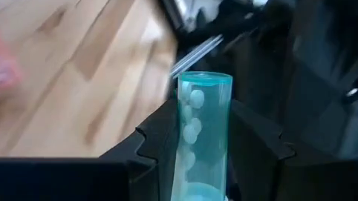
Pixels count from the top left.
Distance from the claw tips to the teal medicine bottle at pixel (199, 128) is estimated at 1.8 centimeters.
